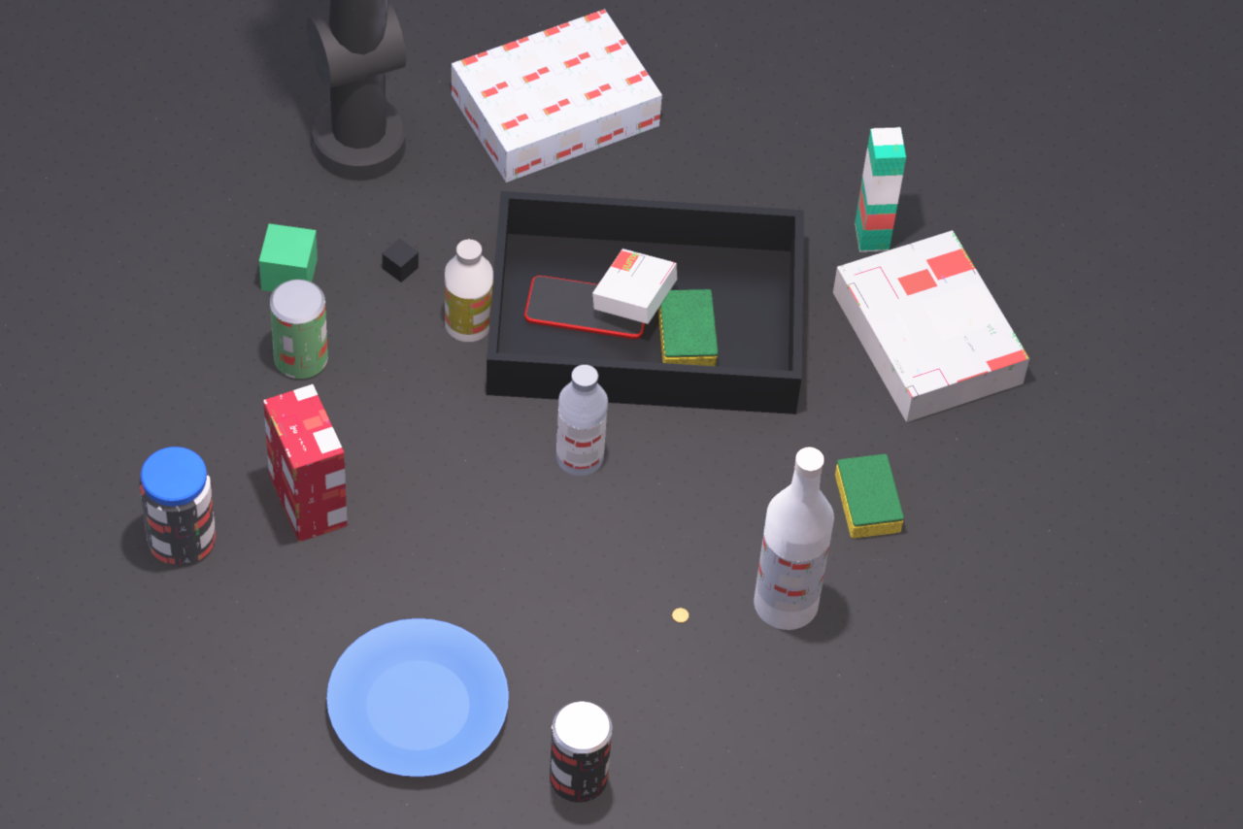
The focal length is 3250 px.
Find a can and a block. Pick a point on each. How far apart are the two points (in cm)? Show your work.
Can: at (580, 751), depth ~ 355.9 cm
Block: at (287, 255), depth ~ 400.5 cm
Offset across the image ~ 67.3 cm
Depth offset = 400.5 - 355.9 = 44.6 cm
Distance = sqrt(offset across the image**2 + depth offset**2) = sqrt(67.3**2 + 44.6**2) = 80.7 cm
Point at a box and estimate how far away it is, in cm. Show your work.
Location: (635, 285)
Edges: (604, 277), (667, 294)
Span in the image = sqrt((667 - 604)**2 + (294 - 277)**2) = 65 px
Actual span ~ 8.1 cm
Depth = focal length * actual span / span in the image = 3250 * 8.1 / 65 = 405.0 cm
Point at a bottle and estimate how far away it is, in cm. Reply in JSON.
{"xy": [582, 423], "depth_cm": 381.9}
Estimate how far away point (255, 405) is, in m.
3.947
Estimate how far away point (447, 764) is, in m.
3.655
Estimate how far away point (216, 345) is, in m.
3.996
